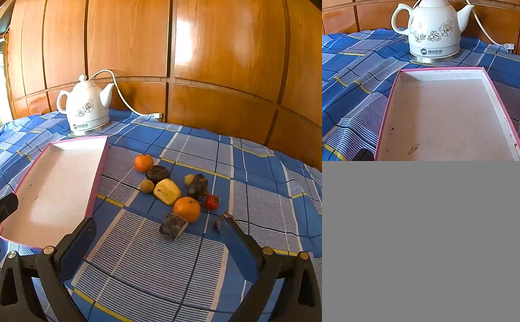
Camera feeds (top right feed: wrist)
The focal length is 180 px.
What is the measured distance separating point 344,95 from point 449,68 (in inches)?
9.30

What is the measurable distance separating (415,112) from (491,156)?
5.97 inches

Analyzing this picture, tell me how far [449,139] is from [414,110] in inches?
3.64

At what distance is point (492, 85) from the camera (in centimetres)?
31.2

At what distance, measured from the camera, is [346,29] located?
3.005ft

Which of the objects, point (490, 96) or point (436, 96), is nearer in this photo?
point (490, 96)

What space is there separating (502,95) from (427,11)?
0.277 meters

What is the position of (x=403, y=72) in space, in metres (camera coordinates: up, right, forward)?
(0.017, -0.040, 0.390)

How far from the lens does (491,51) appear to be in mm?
525

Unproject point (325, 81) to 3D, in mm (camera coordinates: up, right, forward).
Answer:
(3, -281, 455)

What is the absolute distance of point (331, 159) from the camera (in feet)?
0.764

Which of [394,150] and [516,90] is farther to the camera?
[516,90]

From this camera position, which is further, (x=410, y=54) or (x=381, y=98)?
(x=410, y=54)

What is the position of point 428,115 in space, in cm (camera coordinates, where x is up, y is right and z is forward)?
(-6.1, 1.2, 29.8)

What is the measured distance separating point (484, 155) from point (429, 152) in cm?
7.9

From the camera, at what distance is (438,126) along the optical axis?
0.275 metres

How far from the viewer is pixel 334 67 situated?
1.731ft

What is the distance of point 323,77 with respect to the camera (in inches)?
18.86

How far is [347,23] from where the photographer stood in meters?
0.894

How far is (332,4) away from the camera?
881 mm

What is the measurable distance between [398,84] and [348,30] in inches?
28.54

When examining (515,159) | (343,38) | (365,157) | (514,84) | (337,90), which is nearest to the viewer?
(365,157)

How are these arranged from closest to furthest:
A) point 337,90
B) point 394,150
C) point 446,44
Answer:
1. point 394,150
2. point 337,90
3. point 446,44
